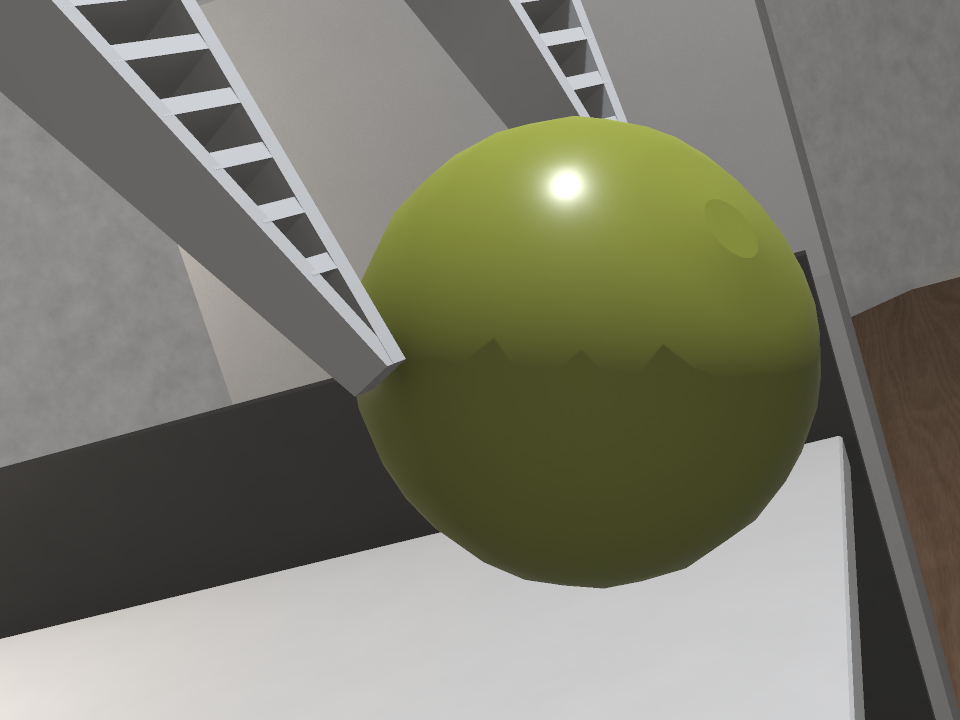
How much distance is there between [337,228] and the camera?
1.45m

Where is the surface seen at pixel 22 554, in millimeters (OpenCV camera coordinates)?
(-394, 168, 1490)

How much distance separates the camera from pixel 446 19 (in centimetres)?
35.5

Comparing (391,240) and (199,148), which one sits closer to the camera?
(199,148)

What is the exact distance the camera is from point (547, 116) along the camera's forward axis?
0.35 m

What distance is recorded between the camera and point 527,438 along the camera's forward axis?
0.27 metres

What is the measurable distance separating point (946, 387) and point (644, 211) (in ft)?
11.36

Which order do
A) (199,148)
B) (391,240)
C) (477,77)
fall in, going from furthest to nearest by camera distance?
(477,77) > (391,240) > (199,148)

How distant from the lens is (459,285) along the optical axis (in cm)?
27.1

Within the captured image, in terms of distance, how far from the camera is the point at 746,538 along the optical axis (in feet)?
3.82

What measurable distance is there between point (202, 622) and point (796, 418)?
1137 millimetres

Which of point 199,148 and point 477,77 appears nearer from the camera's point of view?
point 199,148

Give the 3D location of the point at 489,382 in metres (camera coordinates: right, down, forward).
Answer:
(0.001, 0.003, 0.267)

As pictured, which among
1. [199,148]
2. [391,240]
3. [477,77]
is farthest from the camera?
[477,77]

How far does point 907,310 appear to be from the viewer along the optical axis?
14.396 feet

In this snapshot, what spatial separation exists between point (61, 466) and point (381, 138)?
388 millimetres

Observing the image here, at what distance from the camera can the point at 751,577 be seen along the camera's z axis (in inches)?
42.86

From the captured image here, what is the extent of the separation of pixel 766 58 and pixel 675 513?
44.08 inches

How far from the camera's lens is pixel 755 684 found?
928 mm

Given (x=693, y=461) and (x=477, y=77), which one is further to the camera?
(x=477, y=77)

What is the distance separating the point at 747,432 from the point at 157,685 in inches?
40.81

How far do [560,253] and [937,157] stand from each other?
15.018ft

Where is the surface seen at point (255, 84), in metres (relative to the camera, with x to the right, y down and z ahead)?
(-0.186, -0.228, 1.429)
